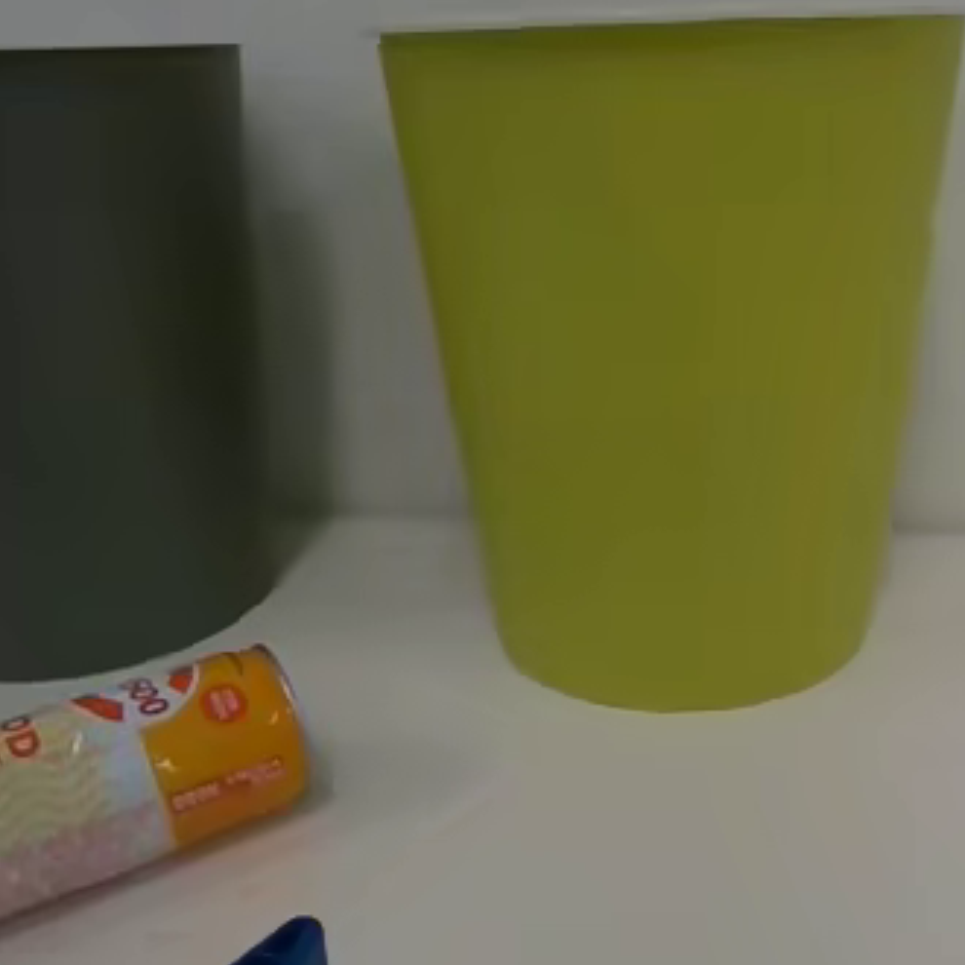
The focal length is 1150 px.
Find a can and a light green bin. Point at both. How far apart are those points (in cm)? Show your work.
Can: pixel (121, 776), depth ≈ 32.5 cm
Light green bin: pixel (676, 334), depth ≈ 34.9 cm
Offset across the image ≈ 20.6 cm
Depth offset = 34.9 − 32.5 = 2.4 cm
Distance = √(offset across the image² + depth offset²) = √(20.6² + 2.4²) = 20.7 cm
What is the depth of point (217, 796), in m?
0.34
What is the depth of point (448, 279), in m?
0.38
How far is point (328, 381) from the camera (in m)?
0.57
